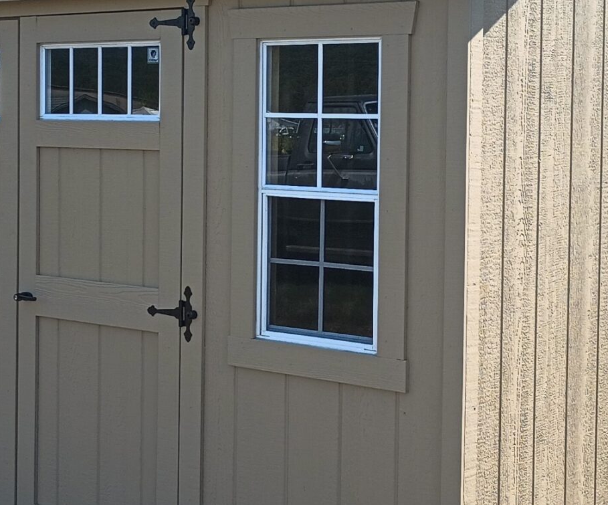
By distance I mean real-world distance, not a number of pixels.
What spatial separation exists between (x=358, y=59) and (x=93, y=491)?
6.63 feet

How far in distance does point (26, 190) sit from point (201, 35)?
109 cm

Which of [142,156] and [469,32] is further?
[142,156]

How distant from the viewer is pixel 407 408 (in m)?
4.14

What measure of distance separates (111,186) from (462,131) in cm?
156

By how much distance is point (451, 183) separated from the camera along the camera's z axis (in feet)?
13.1

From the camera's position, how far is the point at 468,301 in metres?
3.99

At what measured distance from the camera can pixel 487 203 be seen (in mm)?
4060

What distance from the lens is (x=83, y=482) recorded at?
5.08 meters

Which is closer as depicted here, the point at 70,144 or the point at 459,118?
the point at 459,118

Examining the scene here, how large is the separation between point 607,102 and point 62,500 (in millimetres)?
2567

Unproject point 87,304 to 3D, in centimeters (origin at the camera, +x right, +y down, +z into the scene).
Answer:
(-83, 20, 501)

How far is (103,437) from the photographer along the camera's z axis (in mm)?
4997

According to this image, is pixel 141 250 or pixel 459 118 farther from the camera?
pixel 141 250

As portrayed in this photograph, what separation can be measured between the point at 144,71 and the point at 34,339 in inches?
46.7

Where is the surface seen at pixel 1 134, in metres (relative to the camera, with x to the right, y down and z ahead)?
(-1.22, -0.48, 5.24)

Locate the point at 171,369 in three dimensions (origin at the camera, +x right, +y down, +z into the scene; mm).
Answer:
(-479, 423, 4748)

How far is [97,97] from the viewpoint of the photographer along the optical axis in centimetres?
497

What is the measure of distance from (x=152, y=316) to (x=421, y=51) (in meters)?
1.47

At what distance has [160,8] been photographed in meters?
4.70

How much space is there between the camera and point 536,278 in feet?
14.1
